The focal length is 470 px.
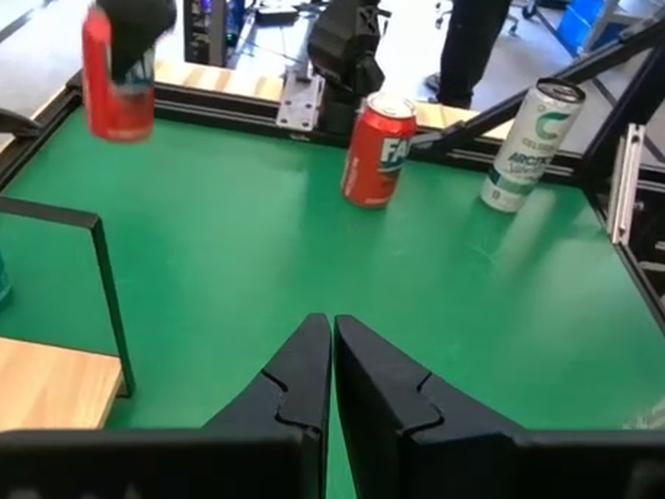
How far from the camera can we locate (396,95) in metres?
0.535

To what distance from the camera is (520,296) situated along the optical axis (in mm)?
522

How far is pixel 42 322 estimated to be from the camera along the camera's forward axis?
383 millimetres

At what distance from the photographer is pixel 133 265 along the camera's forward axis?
1.464 feet

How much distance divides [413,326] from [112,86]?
1.190 ft

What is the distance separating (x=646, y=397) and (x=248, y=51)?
99.24 inches

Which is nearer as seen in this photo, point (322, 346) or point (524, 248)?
point (322, 346)

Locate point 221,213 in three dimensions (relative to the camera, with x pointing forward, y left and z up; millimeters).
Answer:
(524, 126, 41)

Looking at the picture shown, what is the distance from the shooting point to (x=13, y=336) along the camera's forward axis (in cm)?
36.8

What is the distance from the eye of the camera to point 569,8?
11.853 feet

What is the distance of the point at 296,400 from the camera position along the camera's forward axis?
65mm

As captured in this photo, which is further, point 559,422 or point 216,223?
point 216,223

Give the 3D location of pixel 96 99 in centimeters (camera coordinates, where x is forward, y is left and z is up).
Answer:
(42.9, 22.5, 14.3)

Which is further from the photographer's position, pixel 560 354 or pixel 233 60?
pixel 233 60

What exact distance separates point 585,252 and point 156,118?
22.80 inches

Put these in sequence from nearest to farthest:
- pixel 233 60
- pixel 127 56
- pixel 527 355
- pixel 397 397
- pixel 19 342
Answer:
pixel 397 397, pixel 19 342, pixel 127 56, pixel 527 355, pixel 233 60

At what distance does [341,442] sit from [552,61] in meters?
3.764

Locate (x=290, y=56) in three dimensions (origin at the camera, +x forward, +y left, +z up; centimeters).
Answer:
(257.9, 23.8, 106.3)

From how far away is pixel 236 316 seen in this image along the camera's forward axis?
0.429 m

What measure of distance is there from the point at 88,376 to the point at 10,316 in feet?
0.426

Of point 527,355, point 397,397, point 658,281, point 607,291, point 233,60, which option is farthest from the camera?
point 233,60

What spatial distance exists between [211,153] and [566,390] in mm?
472

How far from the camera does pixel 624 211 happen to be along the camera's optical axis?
2.046 ft
